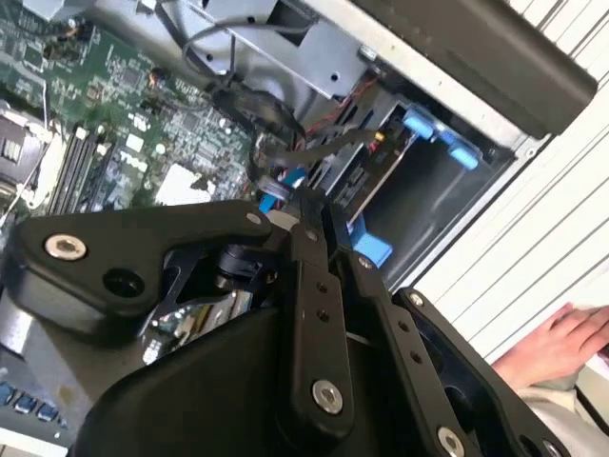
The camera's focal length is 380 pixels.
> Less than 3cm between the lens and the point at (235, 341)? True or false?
False
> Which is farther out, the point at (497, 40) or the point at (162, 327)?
Checking the point at (497, 40) against the point at (162, 327), the farther from the camera turns out to be the point at (162, 327).
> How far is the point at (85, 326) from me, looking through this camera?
The depth of the point at (85, 326) is 6.5cm.
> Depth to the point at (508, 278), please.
The camera sees the point at (508, 278) at a depth of 42.3cm.
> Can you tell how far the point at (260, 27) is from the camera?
From the viewpoint of this photo, the point at (260, 27) is 22.5cm away.
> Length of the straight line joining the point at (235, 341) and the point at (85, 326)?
Measured in 3D, the distance from the point at (235, 341) to the point at (85, 326) is 2.8cm.
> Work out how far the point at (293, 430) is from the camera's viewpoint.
Looking through the camera, the point at (293, 430) is about 6.1cm away.
